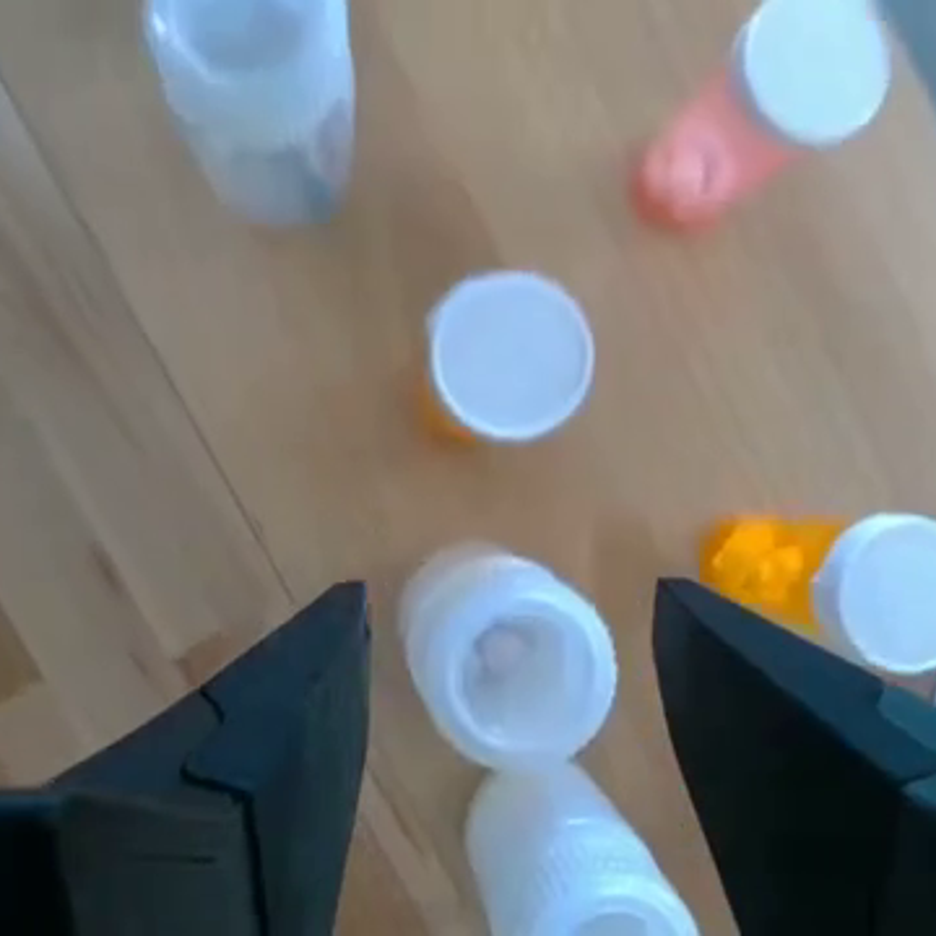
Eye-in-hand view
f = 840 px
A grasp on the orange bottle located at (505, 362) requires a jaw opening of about 26 millimetres.
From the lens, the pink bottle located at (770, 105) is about 146 millimetres away.
